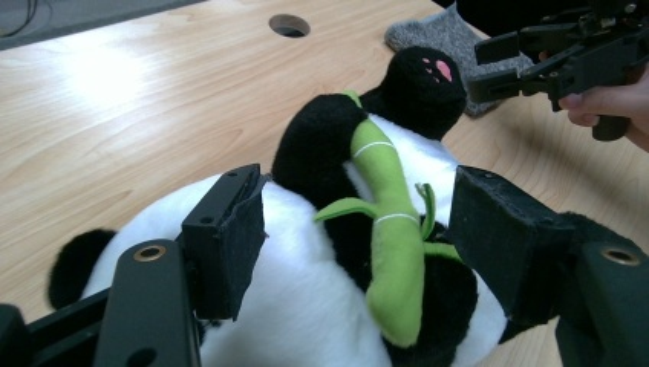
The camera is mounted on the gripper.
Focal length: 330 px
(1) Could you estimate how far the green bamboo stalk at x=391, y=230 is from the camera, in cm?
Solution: Estimated at 11.6 cm.
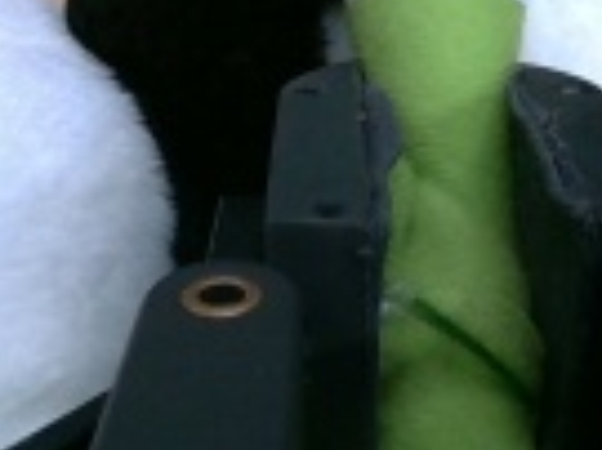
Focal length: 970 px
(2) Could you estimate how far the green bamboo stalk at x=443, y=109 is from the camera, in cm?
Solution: Estimated at 9.7 cm.
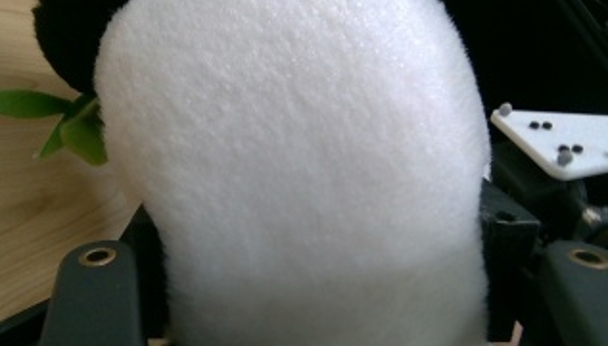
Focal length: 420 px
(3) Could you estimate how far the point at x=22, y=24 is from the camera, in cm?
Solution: Estimated at 22.0 cm.
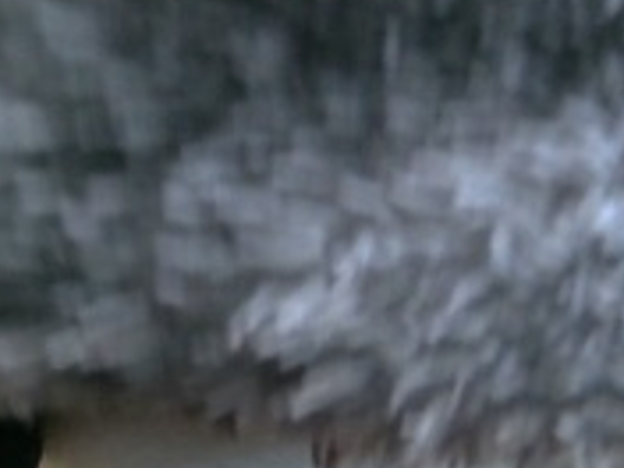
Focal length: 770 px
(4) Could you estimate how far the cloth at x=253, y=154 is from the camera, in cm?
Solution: Estimated at 5.3 cm.
